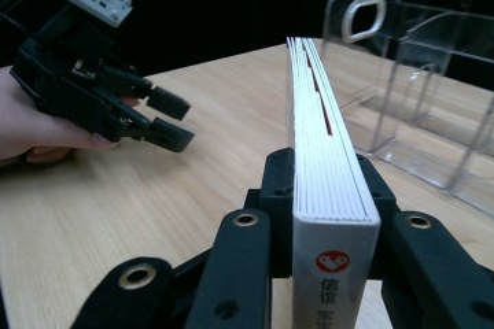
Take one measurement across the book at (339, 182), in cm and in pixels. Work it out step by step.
Physical span: about 1.9 cm
Edge pixels: (294, 183), (365, 182)
Span in pixels = sqrt((365 - 294)^2 + (183 - 182)^2) = 71 px
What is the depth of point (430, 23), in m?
0.261
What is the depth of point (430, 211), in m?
0.252
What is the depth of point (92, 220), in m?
0.233
